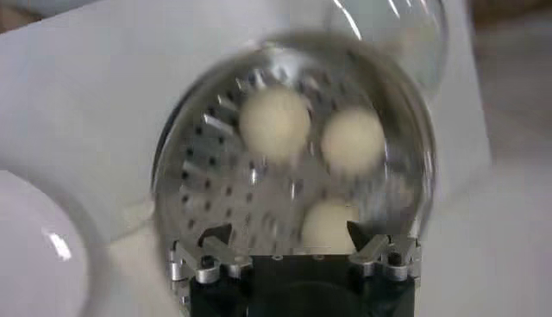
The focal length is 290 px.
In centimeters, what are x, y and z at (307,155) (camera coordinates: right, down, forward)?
(3.4, -1.0, 33.4)

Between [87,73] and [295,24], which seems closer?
[87,73]

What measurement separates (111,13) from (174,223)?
0.947ft

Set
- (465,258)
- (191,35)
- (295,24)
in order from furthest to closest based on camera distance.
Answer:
(465,258), (295,24), (191,35)

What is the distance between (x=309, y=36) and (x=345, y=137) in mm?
114

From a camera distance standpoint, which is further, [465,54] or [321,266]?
[465,54]

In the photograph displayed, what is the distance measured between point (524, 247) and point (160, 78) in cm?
66.2

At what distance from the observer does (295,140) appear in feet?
0.920

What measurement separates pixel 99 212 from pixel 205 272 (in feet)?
1.078

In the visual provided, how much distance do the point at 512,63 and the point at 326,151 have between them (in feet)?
4.160

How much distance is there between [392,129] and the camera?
34.4 centimetres

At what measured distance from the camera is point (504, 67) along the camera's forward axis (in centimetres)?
114.3

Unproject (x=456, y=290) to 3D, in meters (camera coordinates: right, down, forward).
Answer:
(0.303, 0.215, 0.478)

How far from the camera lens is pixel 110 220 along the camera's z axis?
0.399m

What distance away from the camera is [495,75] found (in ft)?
3.731

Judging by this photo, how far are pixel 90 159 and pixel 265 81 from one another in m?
0.264

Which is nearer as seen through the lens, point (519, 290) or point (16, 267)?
point (16, 267)

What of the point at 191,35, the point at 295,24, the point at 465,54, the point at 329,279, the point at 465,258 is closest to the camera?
the point at 329,279

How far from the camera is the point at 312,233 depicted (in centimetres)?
33.1

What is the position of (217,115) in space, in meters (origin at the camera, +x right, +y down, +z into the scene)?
(-0.061, -0.048, 0.286)

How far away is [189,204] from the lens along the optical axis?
29.1 cm

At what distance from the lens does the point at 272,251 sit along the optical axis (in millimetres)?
339

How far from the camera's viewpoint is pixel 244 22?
0.430m
